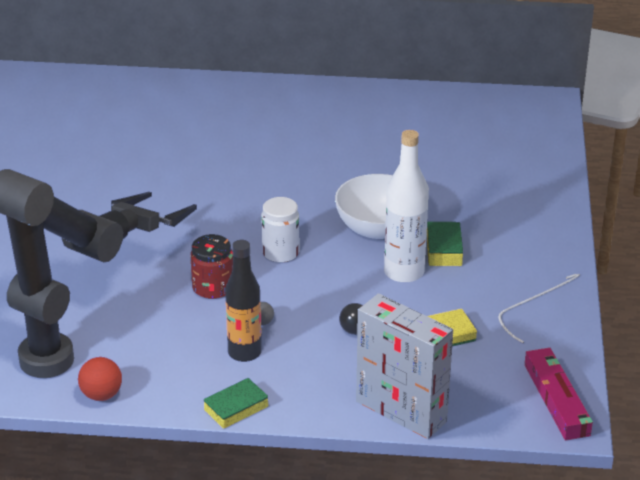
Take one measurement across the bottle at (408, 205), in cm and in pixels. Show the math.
Physical size ≈ 7.4 cm
Opposite edges: (386, 204), (427, 207)
Apparent size = sqrt((427 - 386)^2 + (207 - 204)^2) = 41 px
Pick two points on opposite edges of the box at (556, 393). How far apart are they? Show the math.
Physical size ≈ 5.2 cm
Opposite edges: (544, 401), (571, 386)
Apparent size = sqrt((571 - 544)^2 + (401 - 386)^2) = 31 px
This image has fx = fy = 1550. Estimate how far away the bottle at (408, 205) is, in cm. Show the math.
Depth = focal length * physical size / apparent size = 1550 * 7.4 / 41 = 279.8 cm
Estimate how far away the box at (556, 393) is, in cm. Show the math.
Depth = focal length * physical size / apparent size = 1550 * 5.2 / 31 = 260.0 cm
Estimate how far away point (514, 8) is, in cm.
336.4
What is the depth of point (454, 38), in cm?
342.0
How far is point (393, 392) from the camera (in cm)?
253.7
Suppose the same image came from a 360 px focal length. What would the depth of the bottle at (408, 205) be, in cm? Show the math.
Depth = focal length * physical size / apparent size = 360 * 7.4 / 41 = 65.0 cm
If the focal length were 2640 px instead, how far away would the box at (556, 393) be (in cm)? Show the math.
Depth = focal length * physical size / apparent size = 2640 * 5.2 / 31 = 442.8 cm
